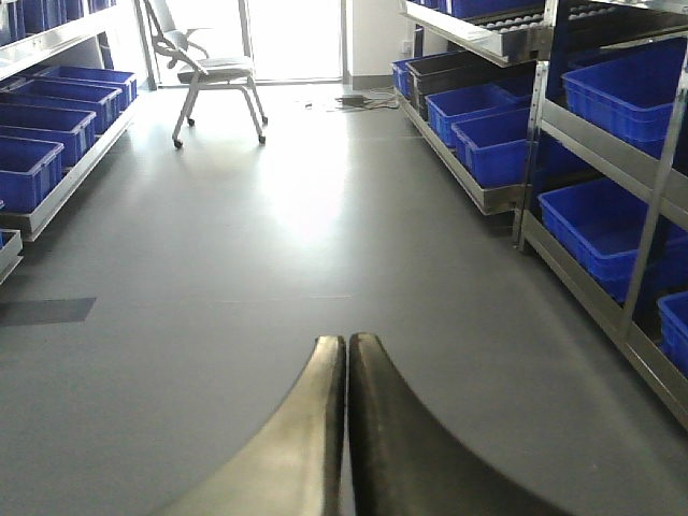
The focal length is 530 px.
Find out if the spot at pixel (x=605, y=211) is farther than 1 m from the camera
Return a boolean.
True
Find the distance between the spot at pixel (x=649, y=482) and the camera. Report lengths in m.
1.14 m.
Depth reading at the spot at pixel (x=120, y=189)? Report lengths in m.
2.71 m.
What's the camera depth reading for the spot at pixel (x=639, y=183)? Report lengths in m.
1.25 m.
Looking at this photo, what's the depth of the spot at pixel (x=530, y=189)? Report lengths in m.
1.91 m.
